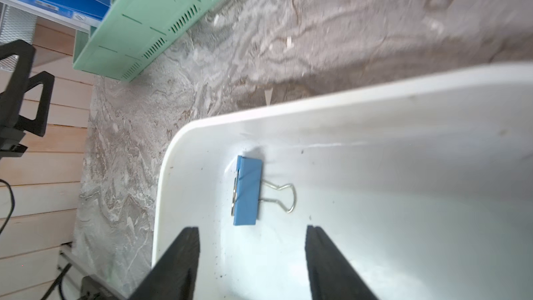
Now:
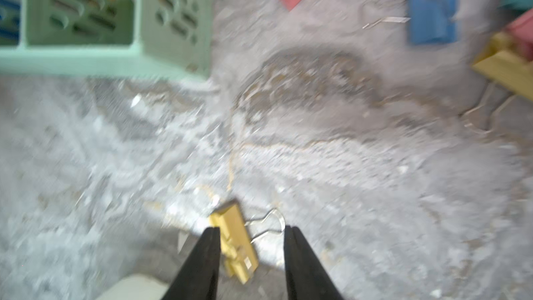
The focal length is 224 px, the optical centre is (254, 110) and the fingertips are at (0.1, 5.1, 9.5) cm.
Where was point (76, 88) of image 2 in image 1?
[181, 42]
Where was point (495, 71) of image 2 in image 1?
out of view
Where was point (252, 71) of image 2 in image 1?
out of view
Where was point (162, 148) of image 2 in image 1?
[239, 35]
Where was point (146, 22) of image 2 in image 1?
out of view
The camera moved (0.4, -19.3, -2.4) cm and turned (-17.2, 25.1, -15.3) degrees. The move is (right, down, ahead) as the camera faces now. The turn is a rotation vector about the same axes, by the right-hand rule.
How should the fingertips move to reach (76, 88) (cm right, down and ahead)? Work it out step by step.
In image 1: (181, 42)
Lens distortion: small
With the camera's turn undone = (181, 42) rotated by (17.2, -25.1, 15.3) degrees = (59, -126)
Disparity in y = -126 - 88 = -214 px
Pixels from centre = -126 - 110 = -236 px
Depth = (focal length × move down - pixels from centre × move ahead) / disparity = (224 × (-19.3) - (-236) × (-2.4)) / (-214) = (-4323.2 - 566.4) / (-214) = -4889.6 / (-214) = 22.8 cm
Right of the camera = (x - centre x) × depth / focal length = (76 - 254) × 22.8 / 224 = -18.1 cm
Down from the camera = (y - centre y) × depth / focal length = (88 - 110) × 22.8 / 224 = -2.2 cm
From the fingertips = (right, down, depth) - fingertips = (-18.1, -2.2, 22.8) - (0.1, 5.1, 9.5) = (-18.2, -7.3, 13.3) cm
Would closing now pinch that exact spot? no
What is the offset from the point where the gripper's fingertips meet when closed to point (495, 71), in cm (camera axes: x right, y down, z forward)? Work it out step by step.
In image 1: out of view, so can't triangulate
Depth by eye ≈ 15.0 cm
Right of the camera ≈ 16.2 cm
Down from the camera ≈ -2.4 cm
From the fingertips = (right, down, depth) - fingertips = (16.2, -2.4, 15.0) - (0.1, 5.1, 9.5) = (16.1, -7.5, 5.5) cm
Would closing now pinch that exact spot? no
